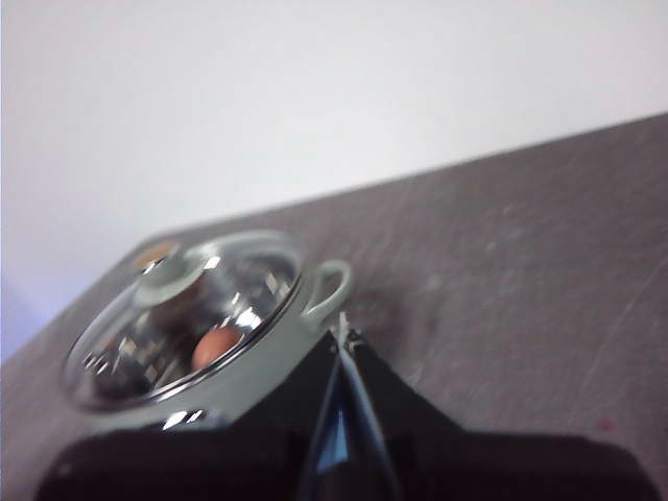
**What's the left-right separation from the fingertips to the lid at (188, 318)? Round it.**
16 cm to the left

**Going 20 cm along the direction the fingers point: short of the lid at (188, 318) still? True or false?**
True

